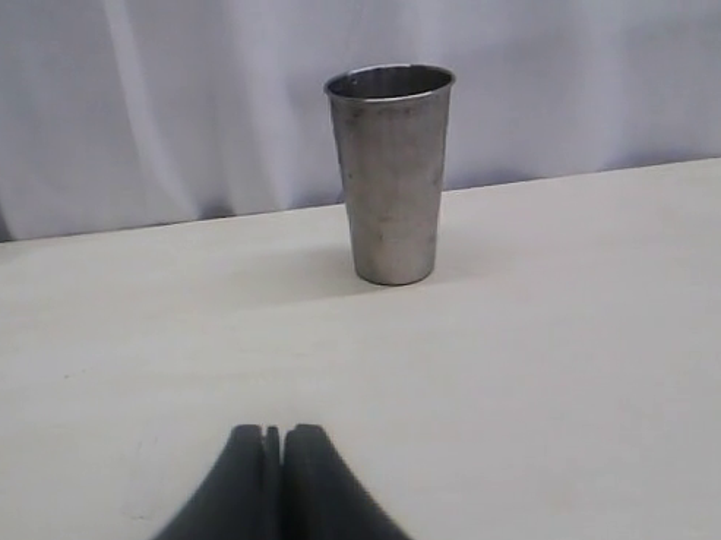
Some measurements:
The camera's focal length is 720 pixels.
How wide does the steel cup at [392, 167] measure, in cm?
7.3
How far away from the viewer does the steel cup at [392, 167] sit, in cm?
48.5
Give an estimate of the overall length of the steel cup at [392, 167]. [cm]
15.8
